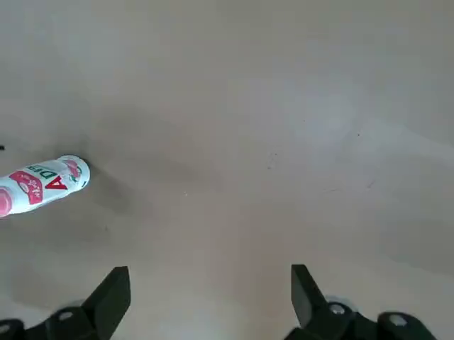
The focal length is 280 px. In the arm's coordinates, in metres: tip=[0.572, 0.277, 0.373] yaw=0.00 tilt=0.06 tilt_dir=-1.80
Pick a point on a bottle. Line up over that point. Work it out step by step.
Bottle: pixel (45, 184)
Spot straight below the gripper: (226, 166)
Error right in the picture ≈ -0.255 m
Error up in the picture ≈ -0.004 m
Picture right, in the arm's axes = (cos(yaw), sin(yaw)) = (cos(0.00), sin(0.00)) = (1.000, 0.000)
Picture up, in the arm's axes = (-sin(yaw), cos(yaw)) = (0.000, 1.000)
Move = error right * picture right + error up * picture up = -0.255 * (1.000, 0.000) + (-0.004) * (0.000, 1.000) = (-0.255, -0.004) m
Target = tip + move = (0.572, 0.277) + (-0.255, -0.004) = (0.317, 0.273) m
Length of the move = sqrt((-0.255)^2 + (-0.004)^2) = 0.255 m
Lined up already (within 0.02 m)? 0.255 >= 0.02, so no
